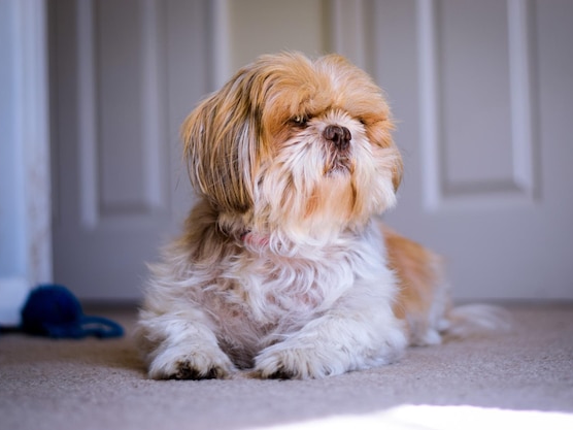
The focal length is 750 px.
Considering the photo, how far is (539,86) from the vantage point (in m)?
2.75

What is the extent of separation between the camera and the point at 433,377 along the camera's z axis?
137 centimetres

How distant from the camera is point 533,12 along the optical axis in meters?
2.75

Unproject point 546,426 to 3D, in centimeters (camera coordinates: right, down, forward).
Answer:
(35, 28, 99)

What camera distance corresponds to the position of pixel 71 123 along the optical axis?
3.46 m

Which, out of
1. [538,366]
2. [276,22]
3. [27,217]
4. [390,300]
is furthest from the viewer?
[276,22]

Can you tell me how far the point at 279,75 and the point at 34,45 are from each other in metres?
1.42

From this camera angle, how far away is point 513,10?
2.77 metres

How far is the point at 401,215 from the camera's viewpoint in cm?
298

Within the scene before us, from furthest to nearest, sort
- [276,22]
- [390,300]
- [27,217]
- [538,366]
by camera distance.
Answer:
[276,22], [27,217], [390,300], [538,366]

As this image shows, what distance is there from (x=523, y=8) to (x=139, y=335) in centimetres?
191

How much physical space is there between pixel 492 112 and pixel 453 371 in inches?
63.4

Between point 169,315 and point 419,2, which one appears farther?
point 419,2

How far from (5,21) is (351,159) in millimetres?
1551

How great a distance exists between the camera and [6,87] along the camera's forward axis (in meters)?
2.59

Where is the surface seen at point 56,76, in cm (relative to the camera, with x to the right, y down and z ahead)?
(-107, -64, 348)

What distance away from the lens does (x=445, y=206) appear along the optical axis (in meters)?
2.91

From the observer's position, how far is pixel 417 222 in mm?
2959

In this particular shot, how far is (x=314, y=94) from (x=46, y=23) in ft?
7.48

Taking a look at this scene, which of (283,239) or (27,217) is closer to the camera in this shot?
(283,239)

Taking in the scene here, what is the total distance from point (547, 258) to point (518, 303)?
0.90 feet

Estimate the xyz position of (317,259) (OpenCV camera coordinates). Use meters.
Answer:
(0.07, 0.10, 1.68)

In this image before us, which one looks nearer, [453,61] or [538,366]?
[538,366]
